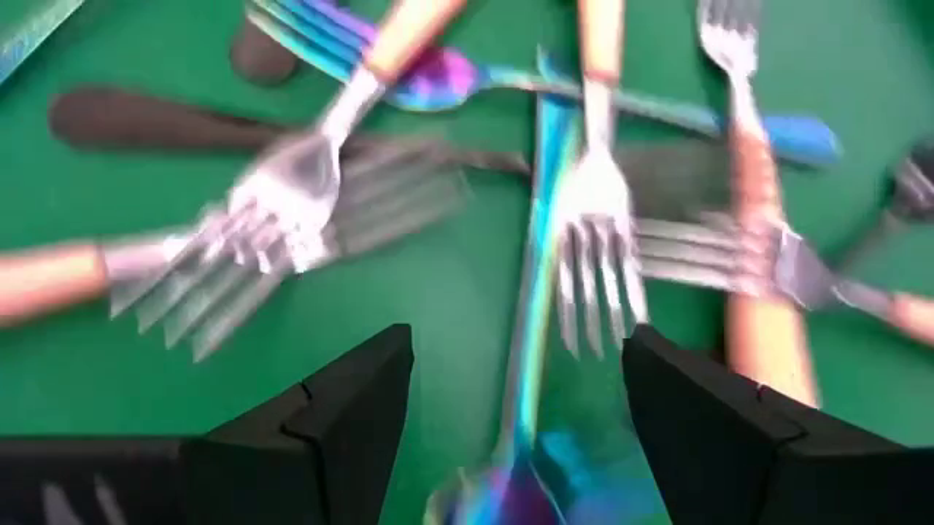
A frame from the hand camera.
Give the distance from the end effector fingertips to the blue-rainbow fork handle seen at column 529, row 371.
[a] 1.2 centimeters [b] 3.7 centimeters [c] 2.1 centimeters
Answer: b
